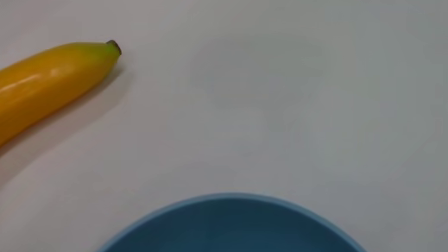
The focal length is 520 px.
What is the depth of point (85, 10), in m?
0.420
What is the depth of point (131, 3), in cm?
42.8
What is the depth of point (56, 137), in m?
0.337
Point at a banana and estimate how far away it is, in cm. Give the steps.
Location: (45, 84)
Opposite edges: (29, 57), (61, 108)
Size in pixels = √((61 − 29)² + (108 − 57)²) = 60 px
True size ≈ 3.9 cm
Distance from the camera = focal length × true size / size in pixels = 520 × 3.9 / 60 = 33.8 cm
